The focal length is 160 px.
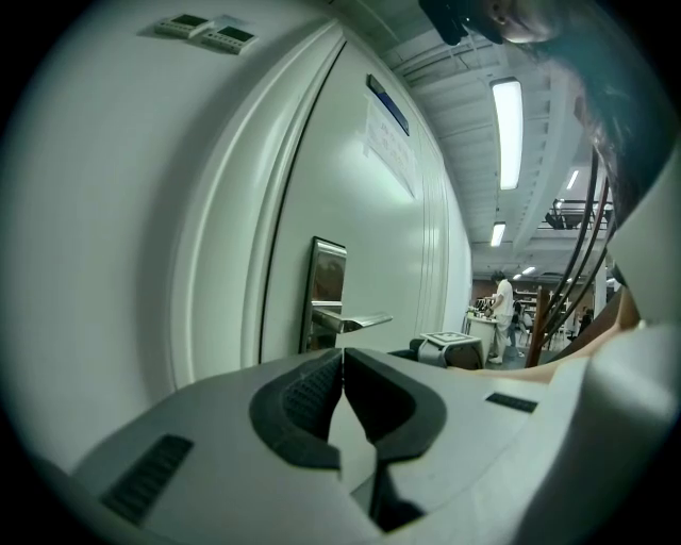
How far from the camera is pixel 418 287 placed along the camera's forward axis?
1.871 ft

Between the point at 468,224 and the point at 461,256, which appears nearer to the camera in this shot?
the point at 461,256

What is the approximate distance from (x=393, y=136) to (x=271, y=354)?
0.671 metres

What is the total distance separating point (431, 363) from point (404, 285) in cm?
34.0

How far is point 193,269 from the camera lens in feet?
0.405

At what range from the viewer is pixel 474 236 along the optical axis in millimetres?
3141

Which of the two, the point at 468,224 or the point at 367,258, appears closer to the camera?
the point at 367,258

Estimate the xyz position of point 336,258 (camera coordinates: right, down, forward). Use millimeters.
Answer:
(-7, -23, 269)

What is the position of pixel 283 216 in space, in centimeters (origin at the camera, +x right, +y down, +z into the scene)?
(-8.0, -7.7, 21.0)

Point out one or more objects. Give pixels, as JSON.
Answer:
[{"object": "person", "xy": [502, 314]}]

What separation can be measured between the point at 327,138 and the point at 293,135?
0.253 feet

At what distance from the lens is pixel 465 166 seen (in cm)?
141.2

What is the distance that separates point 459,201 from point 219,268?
237.7 cm

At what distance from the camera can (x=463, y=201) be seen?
2067mm

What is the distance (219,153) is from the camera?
126 millimetres

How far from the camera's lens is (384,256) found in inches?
15.37

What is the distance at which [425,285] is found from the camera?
2.047 ft

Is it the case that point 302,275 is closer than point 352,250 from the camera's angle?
Yes
